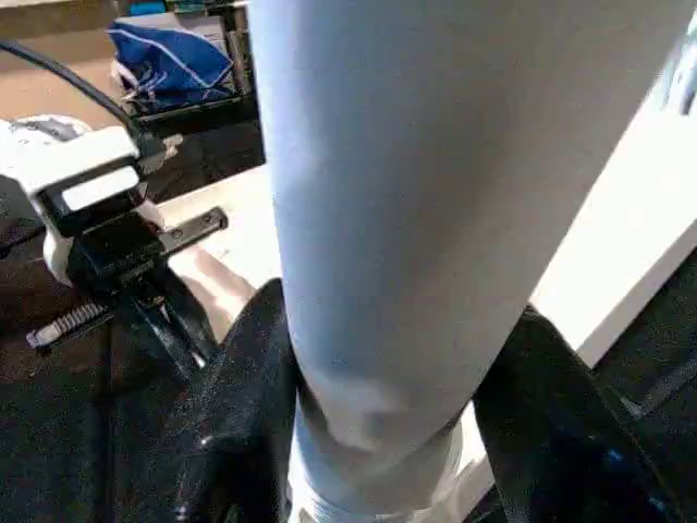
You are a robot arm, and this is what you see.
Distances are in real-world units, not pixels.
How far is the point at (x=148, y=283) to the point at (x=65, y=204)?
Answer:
About 2.7 in
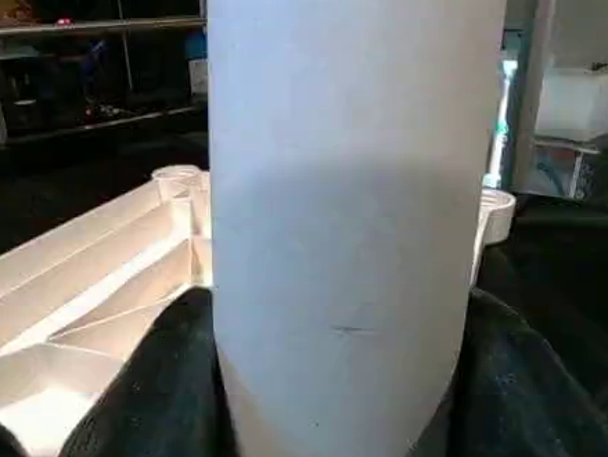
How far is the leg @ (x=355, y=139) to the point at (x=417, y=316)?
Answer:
About 1.1 in
